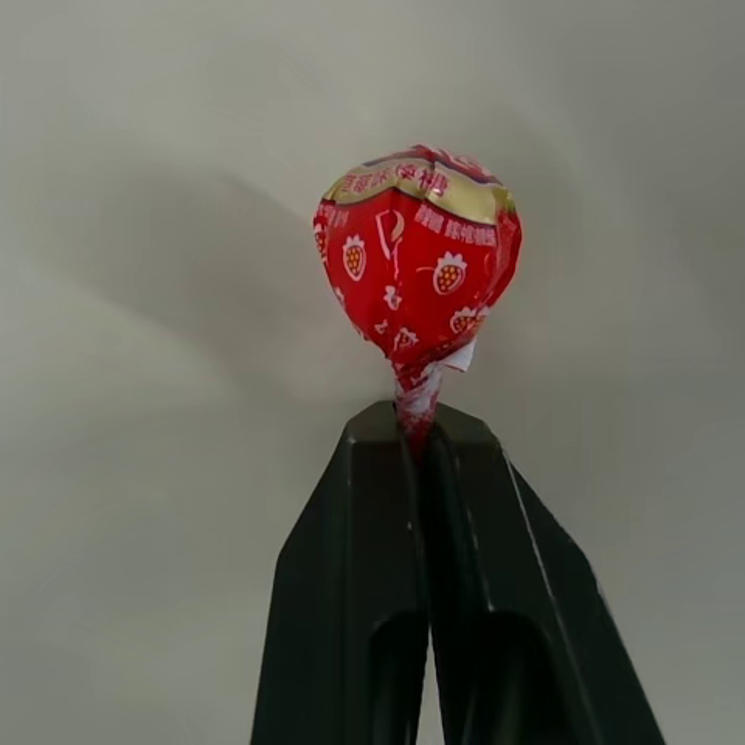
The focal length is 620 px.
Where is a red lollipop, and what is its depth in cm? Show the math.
Position in the image: (416, 250)
Endpoints: (349, 318), (520, 226)
Size in pixels = √((520 - 349)² + (318 - 226)²) = 194 px
Physical size ≈ 2.6 cm
Depth = focal length · physical size / size in pixels = 620 · 2.6 / 194 = 8.3 cm
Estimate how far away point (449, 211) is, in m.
0.076
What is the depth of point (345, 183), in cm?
8.3
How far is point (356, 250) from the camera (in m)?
0.080
